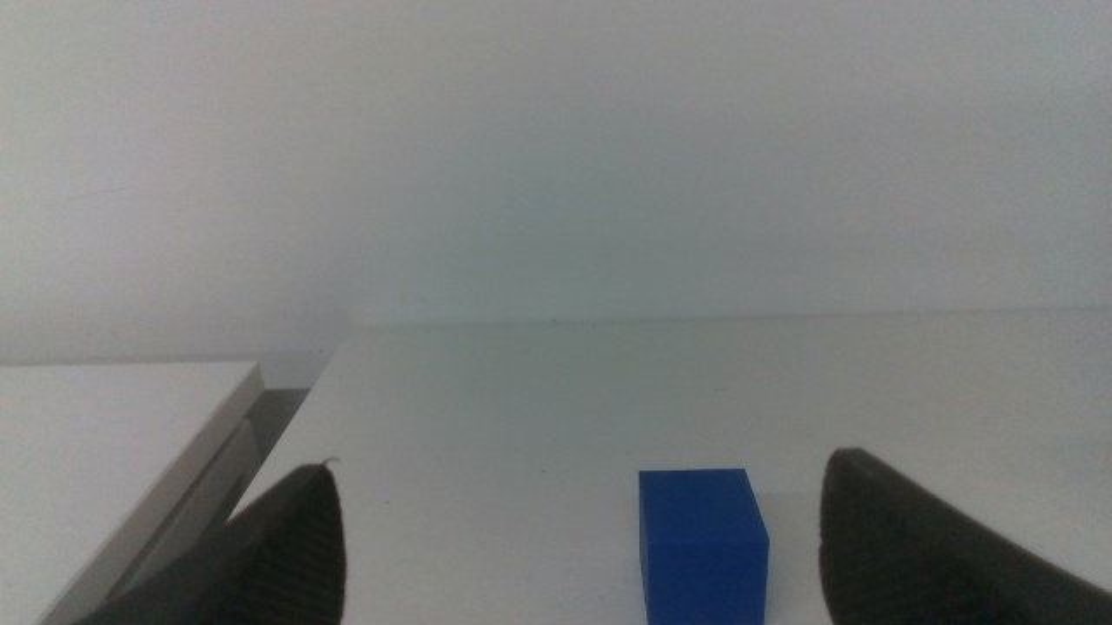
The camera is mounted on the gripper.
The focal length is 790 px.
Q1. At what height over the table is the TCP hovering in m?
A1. 0.196m.

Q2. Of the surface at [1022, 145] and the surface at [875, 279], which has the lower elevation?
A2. The surface at [875, 279].

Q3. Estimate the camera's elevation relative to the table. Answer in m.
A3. 0.273m.

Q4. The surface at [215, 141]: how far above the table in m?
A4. 0.159m.

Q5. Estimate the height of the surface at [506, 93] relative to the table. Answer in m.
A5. 0.185m.

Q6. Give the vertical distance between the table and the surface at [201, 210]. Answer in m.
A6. 0.105m.

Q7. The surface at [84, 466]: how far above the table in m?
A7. 0.000m.

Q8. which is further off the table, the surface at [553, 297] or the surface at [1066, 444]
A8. The surface at [553, 297].

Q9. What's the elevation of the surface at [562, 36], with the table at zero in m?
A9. 0.222m.

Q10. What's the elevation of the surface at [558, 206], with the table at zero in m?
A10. 0.099m.

